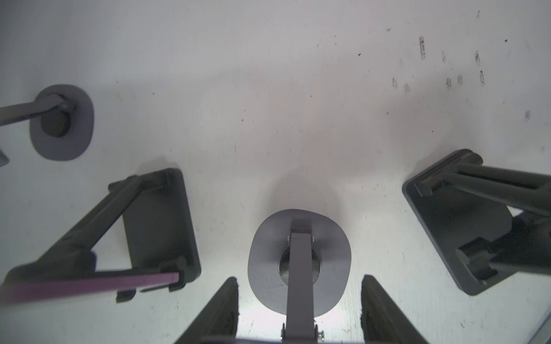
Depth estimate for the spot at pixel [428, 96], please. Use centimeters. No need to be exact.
20 centimeters
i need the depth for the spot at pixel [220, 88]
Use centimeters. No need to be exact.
21 centimeters
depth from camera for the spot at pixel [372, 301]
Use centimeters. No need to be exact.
8 centimeters
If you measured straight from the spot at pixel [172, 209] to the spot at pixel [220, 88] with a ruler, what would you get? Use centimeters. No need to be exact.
13 centimeters
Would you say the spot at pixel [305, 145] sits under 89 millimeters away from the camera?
no
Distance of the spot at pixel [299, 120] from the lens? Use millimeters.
204 millimeters
